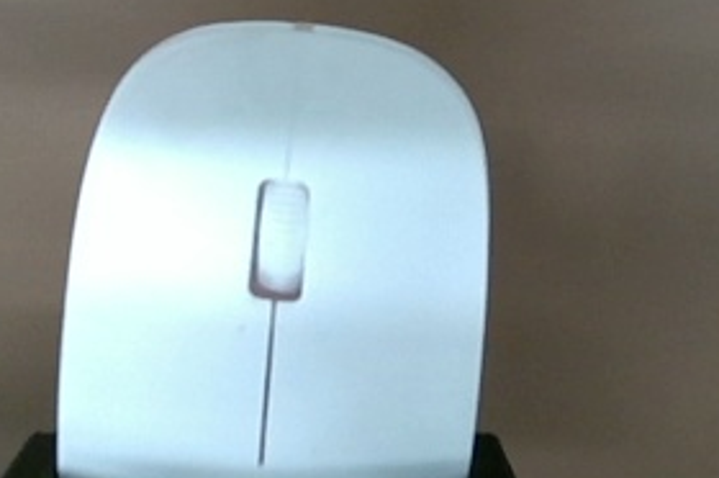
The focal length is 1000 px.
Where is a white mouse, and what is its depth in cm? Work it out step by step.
Pixel: (278, 286)
Edges: (63, 351), (478, 386)
Apparent size = √((478 − 63)² + (386 − 351)²) = 416 px
Real size ≈ 5.7 cm
Depth = focal length × real size / apparent size = 1000 × 5.7 / 416 = 13.7 cm
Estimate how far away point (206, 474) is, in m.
0.13
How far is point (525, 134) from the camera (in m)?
0.20
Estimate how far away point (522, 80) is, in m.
0.20
